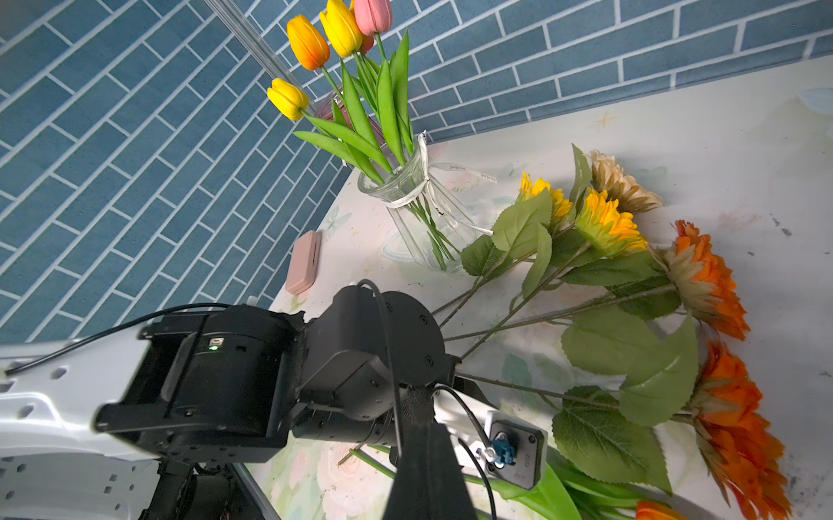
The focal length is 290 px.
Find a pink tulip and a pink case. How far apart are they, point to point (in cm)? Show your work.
Pink tulip: pixel (377, 18), depth ≈ 27.7 cm
Pink case: pixel (305, 250), depth ≈ 70.4 cm
Gap in the image plane ≈ 29.7 cm
Depth gap = 70.4 - 27.7 = 42.7 cm
Distance = sqrt(gap in the image plane^2 + depth gap^2) = sqrt(29.7^2 + 42.7^2) = 52.0 cm
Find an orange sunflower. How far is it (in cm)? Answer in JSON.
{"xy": [698, 271], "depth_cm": 23.7}
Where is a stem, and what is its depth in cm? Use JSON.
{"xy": [571, 311], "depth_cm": 33.7}
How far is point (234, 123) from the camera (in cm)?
67.9
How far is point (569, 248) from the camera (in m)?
0.357
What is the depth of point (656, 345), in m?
0.248
